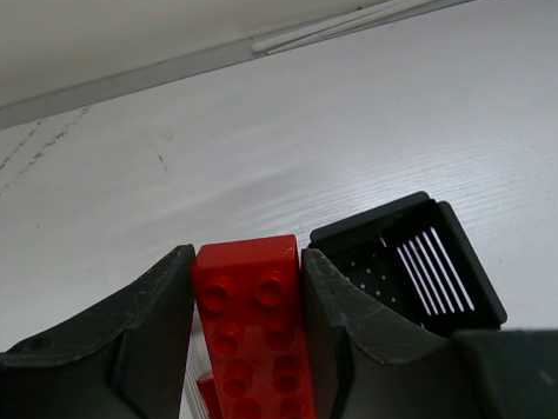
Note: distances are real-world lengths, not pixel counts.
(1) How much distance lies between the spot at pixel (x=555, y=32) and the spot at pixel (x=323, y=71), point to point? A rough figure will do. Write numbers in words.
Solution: Twenty-one centimetres
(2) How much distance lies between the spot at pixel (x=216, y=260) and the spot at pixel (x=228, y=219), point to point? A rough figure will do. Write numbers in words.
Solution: Twenty-two centimetres
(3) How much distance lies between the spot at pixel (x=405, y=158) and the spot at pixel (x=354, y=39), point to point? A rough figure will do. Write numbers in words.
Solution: Twelve centimetres
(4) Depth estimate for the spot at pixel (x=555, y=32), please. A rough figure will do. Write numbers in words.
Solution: Forty-one centimetres
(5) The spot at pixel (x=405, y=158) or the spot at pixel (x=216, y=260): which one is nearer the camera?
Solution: The spot at pixel (x=216, y=260)
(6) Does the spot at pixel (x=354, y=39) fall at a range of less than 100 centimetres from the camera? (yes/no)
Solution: Yes
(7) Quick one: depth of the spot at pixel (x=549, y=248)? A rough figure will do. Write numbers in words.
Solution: Thirty-six centimetres
